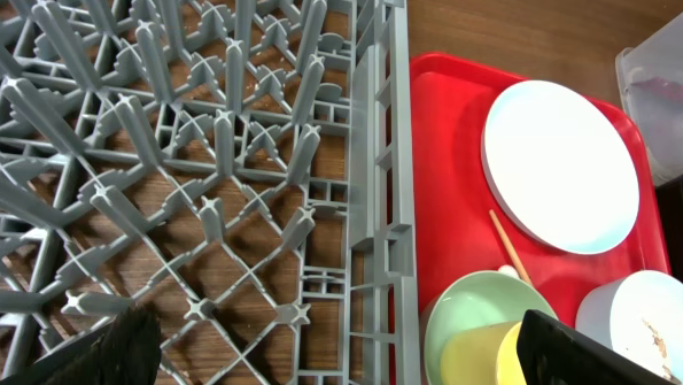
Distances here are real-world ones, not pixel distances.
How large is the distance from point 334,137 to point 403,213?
0.455 feet

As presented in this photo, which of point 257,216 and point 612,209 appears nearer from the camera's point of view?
point 257,216

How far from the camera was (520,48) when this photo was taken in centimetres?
44.0

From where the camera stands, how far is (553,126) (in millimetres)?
401

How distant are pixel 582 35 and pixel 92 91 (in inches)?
21.74

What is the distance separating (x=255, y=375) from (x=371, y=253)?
115 mm

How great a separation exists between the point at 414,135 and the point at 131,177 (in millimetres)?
241

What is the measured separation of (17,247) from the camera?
0.757ft

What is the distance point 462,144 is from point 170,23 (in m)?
0.272

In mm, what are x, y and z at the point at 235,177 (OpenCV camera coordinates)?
(-81, -11, 284)

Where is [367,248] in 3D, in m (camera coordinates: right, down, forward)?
(0.020, 0.043, 0.282)

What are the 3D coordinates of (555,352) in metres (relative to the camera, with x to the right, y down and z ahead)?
(0.046, 0.034, 0.079)

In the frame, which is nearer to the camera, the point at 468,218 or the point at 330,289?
the point at 330,289

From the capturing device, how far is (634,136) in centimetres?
42.2

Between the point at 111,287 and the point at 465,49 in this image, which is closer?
the point at 111,287

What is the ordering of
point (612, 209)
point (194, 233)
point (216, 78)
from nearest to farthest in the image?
1. point (194, 233)
2. point (216, 78)
3. point (612, 209)

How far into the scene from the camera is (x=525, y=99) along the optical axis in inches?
15.44

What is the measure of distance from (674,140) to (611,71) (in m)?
0.121

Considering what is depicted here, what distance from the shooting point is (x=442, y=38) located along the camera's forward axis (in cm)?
41.1

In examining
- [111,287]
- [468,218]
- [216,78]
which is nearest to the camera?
[111,287]

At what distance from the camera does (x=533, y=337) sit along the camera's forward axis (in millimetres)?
88

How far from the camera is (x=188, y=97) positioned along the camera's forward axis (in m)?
0.299

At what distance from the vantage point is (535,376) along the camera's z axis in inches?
3.40
